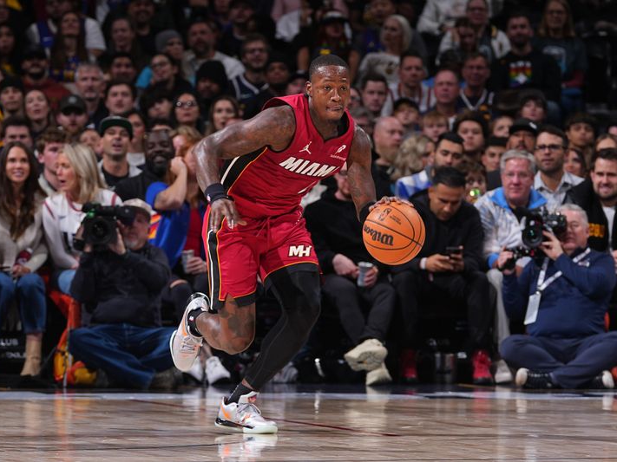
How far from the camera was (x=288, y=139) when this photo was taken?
34.3 ft

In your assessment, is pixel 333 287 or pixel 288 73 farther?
pixel 288 73

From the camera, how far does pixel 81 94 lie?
2231 centimetres

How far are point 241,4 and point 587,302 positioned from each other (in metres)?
10.7

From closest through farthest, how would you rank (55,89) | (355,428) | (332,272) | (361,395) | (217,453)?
(217,453)
(355,428)
(361,395)
(332,272)
(55,89)

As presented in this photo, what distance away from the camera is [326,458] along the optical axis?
8.44 meters

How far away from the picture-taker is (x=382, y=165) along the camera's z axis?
785 inches

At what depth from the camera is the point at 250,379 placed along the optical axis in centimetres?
1068

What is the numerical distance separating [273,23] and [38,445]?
18.0 m

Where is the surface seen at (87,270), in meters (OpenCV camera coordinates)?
(-1.52, 0.27, 15.68)

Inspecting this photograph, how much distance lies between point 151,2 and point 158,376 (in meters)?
10.5

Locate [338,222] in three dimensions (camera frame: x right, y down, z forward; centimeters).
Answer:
(24, -7, 1774)

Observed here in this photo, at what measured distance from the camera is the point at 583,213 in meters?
16.5

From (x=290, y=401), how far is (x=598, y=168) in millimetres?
4833

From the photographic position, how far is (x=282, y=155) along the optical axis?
1054cm

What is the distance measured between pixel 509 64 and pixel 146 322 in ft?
29.3

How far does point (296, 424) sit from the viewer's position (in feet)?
36.4

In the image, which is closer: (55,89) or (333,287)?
(333,287)

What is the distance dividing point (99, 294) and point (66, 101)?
5.07 meters

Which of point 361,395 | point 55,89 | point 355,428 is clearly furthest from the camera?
point 55,89

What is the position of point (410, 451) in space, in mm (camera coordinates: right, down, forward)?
(396, 860, 8925)

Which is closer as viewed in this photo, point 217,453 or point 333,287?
point 217,453

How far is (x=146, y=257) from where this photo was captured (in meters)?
16.3
